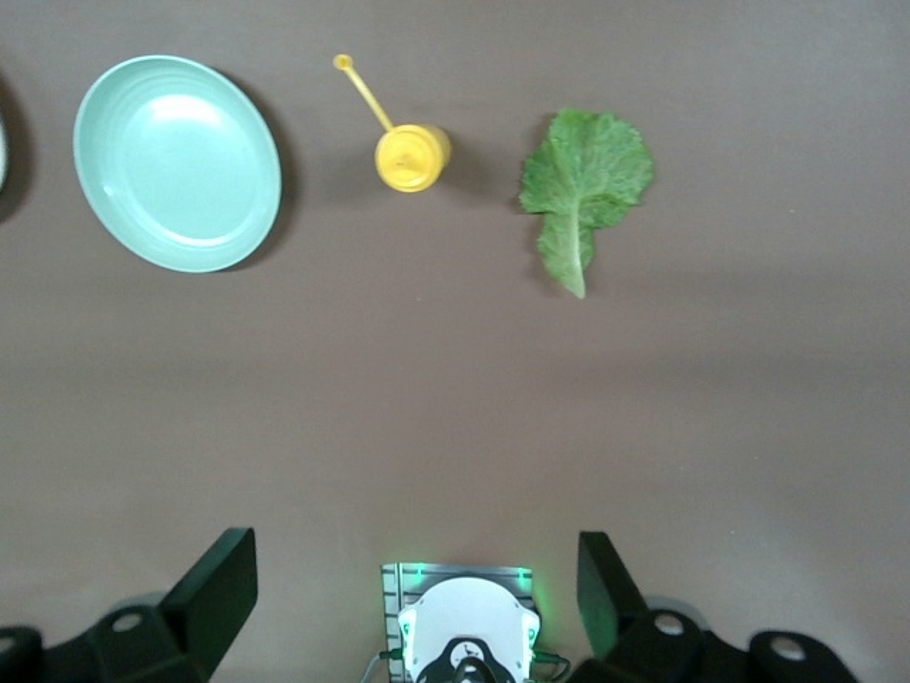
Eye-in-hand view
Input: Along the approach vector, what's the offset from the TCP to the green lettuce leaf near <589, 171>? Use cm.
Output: 37.4
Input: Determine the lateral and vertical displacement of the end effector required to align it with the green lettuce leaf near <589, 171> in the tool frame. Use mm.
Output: 137 right / 179 up
